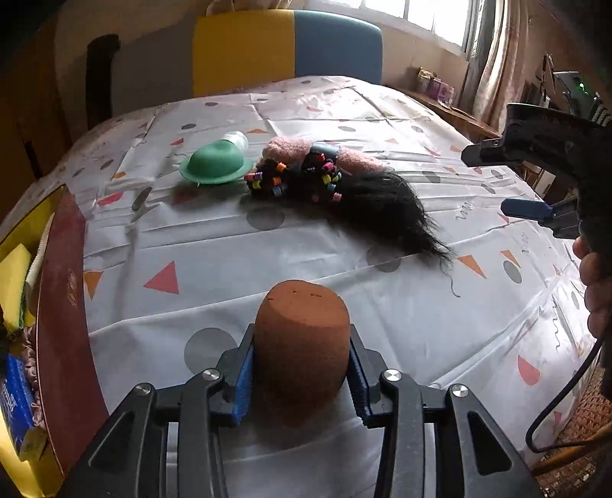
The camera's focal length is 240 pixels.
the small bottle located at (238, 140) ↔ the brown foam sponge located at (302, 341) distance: 0.223 meters
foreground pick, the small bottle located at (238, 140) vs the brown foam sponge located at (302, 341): The brown foam sponge
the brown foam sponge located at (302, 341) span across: 0.039 meters
